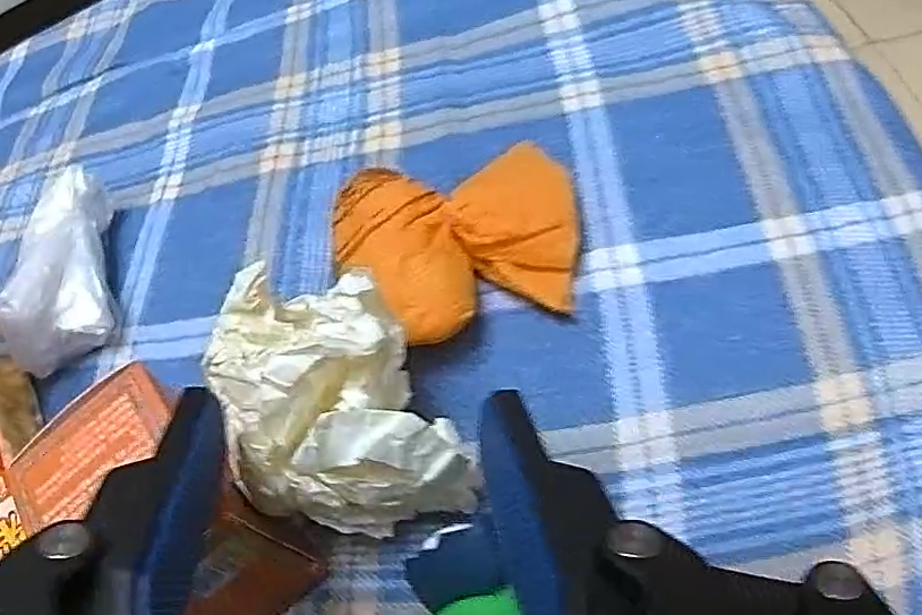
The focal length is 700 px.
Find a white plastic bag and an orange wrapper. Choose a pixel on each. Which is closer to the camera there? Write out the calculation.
White plastic bag: at (58, 284), depth ≈ 20.7 cm
Orange wrapper: at (454, 239), depth ≈ 17.2 cm
Comparison: 17.2 < 20.7
Closer to the camera: orange wrapper
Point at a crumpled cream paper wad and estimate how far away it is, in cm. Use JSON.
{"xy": [335, 415], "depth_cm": 11.8}
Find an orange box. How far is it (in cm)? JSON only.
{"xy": [90, 442], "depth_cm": 13.5}
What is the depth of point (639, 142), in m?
0.192
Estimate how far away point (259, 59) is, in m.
0.284
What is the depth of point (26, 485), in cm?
13.4
